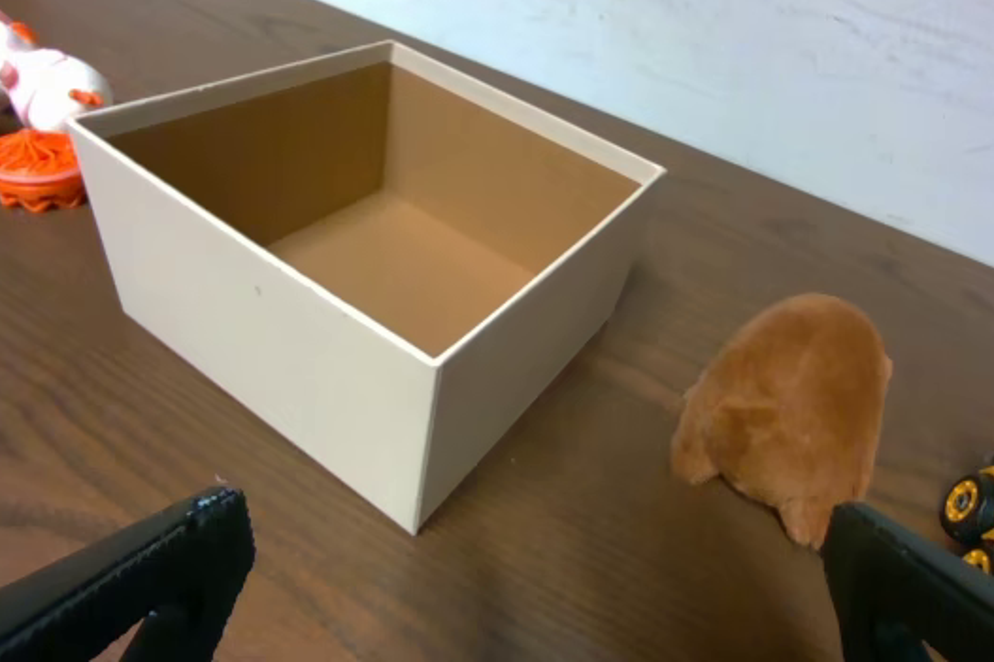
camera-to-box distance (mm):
388
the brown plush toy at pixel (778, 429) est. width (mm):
75
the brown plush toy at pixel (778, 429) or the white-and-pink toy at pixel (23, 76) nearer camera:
brown plush toy
